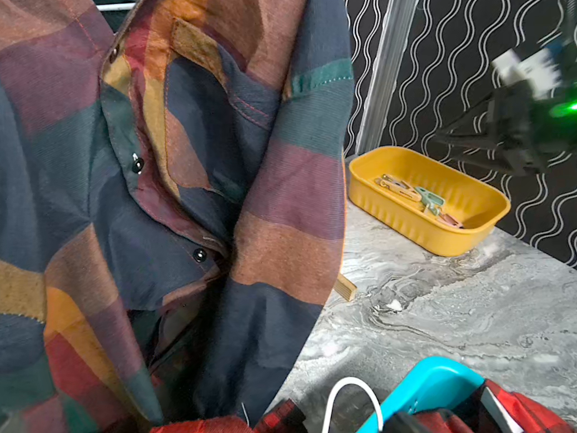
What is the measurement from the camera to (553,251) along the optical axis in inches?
30.33

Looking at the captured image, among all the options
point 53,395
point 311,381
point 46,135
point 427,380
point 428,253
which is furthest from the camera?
point 428,253

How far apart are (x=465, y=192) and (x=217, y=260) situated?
0.578m

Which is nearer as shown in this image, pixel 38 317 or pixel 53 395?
pixel 38 317

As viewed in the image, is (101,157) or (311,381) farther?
(311,381)

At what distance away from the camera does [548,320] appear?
60.8 centimetres

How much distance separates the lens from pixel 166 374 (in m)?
0.356

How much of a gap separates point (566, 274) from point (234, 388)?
60.5cm

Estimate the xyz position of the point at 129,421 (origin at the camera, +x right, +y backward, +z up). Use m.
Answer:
(-0.128, -0.275, -0.154)

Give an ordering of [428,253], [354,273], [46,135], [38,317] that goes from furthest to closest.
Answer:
[428,253] > [354,273] > [46,135] > [38,317]

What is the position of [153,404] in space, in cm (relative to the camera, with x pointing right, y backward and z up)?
(-9.7, -25.0, -12.7)

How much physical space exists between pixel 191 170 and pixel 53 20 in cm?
13.7

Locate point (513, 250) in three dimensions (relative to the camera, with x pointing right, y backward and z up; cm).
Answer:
(36.2, -72.2, -5.5)

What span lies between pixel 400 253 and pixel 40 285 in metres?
0.610

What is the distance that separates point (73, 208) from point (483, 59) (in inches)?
29.74

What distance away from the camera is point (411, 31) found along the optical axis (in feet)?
2.704

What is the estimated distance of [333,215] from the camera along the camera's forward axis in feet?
0.836

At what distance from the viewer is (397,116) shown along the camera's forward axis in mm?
908

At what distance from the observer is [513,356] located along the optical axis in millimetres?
550

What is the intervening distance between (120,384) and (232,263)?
0.120 m

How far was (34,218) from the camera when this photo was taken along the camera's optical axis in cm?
13.1

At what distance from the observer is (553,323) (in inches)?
23.89

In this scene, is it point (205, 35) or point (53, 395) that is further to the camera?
point (205, 35)
